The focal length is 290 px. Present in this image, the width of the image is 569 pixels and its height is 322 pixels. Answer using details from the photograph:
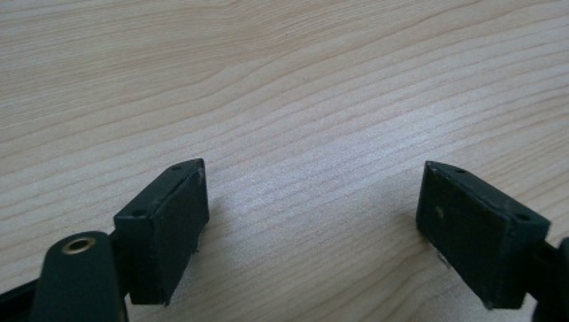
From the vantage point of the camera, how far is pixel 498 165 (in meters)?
0.124

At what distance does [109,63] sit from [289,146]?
0.101m

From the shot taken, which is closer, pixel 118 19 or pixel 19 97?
pixel 19 97

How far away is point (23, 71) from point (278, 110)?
12.7cm

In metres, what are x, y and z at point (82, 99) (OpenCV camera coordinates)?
(-0.094, -0.029, 0.135)

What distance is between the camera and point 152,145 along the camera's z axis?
0.125 metres

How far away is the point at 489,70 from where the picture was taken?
146mm

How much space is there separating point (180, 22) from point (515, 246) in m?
0.173

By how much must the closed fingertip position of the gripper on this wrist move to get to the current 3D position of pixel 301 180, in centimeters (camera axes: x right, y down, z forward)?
(-0.3, 0.0, 0.6)

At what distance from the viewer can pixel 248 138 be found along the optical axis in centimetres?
12.7

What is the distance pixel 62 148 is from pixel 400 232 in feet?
0.471

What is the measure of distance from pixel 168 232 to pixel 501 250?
75 millimetres

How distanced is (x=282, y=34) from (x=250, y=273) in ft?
0.394

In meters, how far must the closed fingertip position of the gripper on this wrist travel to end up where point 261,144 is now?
0.028

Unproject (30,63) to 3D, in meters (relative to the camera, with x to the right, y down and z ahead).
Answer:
(-0.127, -0.049, 0.144)

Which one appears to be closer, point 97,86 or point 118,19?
point 97,86

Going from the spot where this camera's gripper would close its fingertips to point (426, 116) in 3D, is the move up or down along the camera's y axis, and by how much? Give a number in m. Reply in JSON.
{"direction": "up", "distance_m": 0.028}

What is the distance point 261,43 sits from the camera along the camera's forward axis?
0.499 ft

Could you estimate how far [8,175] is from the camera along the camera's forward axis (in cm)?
11.8

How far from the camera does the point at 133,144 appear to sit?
0.410 ft

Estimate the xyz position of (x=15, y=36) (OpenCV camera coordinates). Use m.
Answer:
(-0.141, -0.065, 0.152)

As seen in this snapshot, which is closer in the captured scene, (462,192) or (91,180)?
(462,192)

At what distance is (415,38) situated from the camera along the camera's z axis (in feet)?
0.510

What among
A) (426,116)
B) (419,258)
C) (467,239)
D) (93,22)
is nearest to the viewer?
(467,239)

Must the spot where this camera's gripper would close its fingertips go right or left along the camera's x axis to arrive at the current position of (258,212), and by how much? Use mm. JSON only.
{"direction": "left", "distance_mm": 20}

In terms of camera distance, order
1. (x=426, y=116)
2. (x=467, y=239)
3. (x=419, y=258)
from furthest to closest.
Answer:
(x=426, y=116) > (x=419, y=258) > (x=467, y=239)

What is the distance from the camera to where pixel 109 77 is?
5.55 inches
